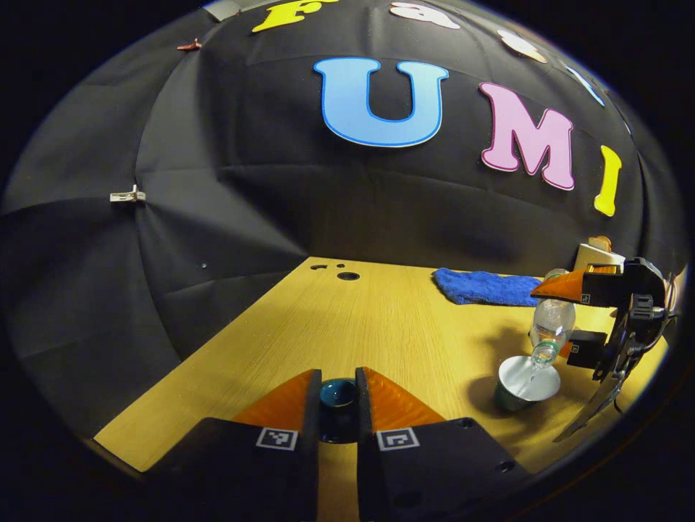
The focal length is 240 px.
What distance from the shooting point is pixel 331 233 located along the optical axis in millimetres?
614

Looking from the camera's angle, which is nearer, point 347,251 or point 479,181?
point 479,181

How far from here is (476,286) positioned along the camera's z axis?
0.461m

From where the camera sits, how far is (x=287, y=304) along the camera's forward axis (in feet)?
1.323

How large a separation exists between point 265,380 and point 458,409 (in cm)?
21.0

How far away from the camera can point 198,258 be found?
1.788 feet

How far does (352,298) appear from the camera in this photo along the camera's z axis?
446 mm

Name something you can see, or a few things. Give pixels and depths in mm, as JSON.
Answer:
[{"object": "dark teal teacup lid", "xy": [338, 394], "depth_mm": 114}, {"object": "blue cloth", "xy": [481, 286], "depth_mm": 454}, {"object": "wooden table", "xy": [376, 326], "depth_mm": 347}]

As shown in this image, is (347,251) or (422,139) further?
(347,251)

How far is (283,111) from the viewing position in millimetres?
445

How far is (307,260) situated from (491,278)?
1.700 ft

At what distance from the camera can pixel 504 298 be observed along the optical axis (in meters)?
0.413

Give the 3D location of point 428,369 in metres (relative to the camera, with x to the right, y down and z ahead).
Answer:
(0.103, 0.151, 0.243)

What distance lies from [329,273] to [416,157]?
1.281 ft

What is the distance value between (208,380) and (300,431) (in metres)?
0.182

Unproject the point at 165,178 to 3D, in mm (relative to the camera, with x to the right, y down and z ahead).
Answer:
(-469, -249, 420)

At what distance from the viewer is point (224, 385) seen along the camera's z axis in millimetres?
181
